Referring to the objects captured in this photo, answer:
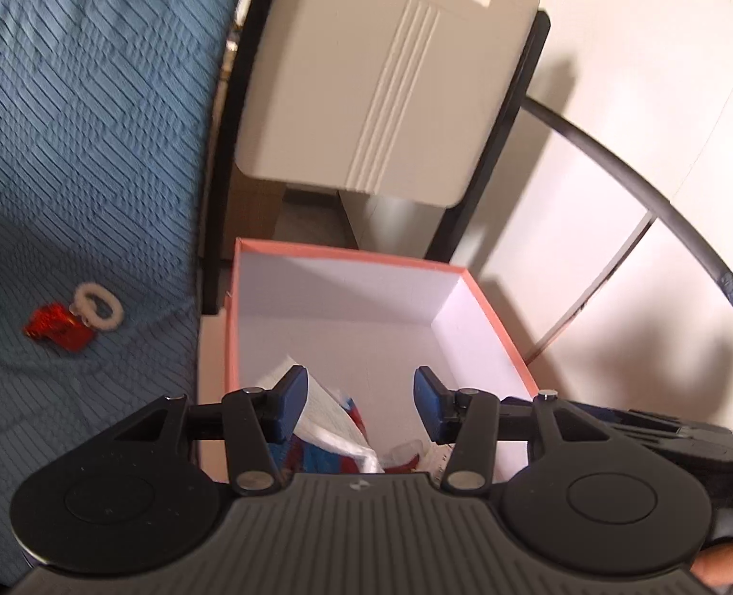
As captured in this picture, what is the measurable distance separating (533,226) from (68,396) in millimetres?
661

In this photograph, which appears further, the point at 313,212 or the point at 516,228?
the point at 313,212

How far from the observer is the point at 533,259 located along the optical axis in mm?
505

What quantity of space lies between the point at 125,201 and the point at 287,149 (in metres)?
0.190

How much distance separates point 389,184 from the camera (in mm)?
418

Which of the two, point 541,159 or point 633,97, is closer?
point 633,97

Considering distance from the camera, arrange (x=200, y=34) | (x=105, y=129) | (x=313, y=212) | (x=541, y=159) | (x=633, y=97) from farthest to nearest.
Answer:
(x=313, y=212)
(x=541, y=159)
(x=633, y=97)
(x=105, y=129)
(x=200, y=34)

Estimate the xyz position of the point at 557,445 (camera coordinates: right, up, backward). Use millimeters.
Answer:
(43, -33, -67)

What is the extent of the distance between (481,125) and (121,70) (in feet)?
1.364

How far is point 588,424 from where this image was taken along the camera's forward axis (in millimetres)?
76

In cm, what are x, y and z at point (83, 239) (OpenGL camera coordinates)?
(-33.3, 6.7, -32.1)

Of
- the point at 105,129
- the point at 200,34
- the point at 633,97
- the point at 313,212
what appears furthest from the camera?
the point at 313,212

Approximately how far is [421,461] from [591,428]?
0.293 metres

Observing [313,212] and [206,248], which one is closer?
[206,248]

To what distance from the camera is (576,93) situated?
0.432m

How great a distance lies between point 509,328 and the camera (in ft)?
1.766

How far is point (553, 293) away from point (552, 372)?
0.113 metres

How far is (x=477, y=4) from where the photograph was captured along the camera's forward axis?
28.7cm

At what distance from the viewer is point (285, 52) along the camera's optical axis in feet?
0.910

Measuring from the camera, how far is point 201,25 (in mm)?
226

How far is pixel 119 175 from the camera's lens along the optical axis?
0.297 m

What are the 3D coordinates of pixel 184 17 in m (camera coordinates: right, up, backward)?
(-0.164, 0.253, -0.216)

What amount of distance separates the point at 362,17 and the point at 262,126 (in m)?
0.153
